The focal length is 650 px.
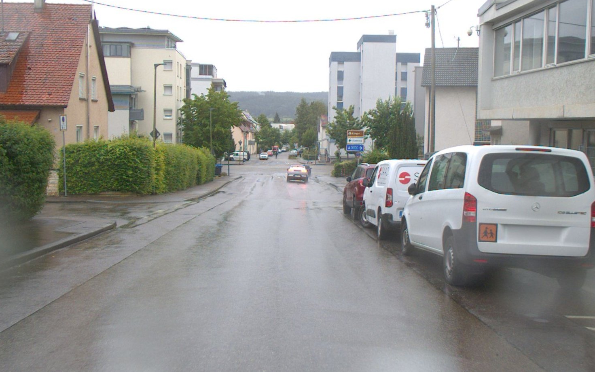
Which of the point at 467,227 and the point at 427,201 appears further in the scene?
the point at 427,201

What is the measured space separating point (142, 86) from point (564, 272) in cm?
7184

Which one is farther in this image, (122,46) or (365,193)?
(122,46)

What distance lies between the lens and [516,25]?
23.3 m

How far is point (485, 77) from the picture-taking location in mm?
25537

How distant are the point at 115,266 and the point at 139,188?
20.0 metres

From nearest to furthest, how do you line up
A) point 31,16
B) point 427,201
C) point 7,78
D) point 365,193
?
1. point 427,201
2. point 365,193
3. point 7,78
4. point 31,16

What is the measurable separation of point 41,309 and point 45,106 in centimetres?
2540

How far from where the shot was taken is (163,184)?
33.1 metres

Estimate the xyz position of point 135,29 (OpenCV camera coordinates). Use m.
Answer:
(-18.93, -17.48, 75.91)

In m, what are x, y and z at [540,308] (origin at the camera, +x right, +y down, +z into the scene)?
(3.06, 1.47, 8.29)

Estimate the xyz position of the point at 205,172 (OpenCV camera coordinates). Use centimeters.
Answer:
(-686, -93, 4878)

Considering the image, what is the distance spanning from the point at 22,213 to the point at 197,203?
12115mm

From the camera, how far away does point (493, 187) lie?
8547 millimetres

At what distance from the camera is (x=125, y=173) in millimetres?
29019

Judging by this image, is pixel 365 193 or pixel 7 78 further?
pixel 7 78

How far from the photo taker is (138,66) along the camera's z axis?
250 ft

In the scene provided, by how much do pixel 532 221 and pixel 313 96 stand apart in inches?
1717

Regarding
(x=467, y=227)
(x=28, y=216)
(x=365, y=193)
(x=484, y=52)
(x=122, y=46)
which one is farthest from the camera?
(x=122, y=46)

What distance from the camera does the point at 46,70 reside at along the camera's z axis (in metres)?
31.9

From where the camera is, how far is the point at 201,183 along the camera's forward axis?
47.8 metres

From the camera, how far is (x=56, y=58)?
106ft

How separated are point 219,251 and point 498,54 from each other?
17556mm
